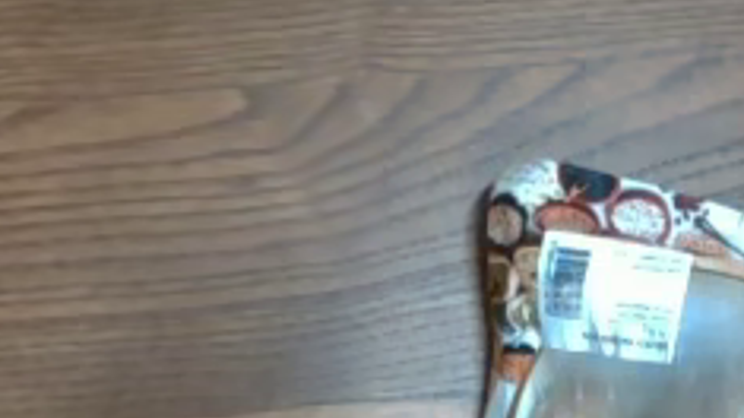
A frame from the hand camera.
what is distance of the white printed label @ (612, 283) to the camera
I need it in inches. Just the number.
12.8

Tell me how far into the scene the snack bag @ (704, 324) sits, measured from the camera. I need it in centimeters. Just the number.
31.1

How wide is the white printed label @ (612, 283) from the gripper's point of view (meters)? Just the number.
0.047

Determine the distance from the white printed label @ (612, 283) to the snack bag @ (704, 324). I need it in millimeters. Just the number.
31

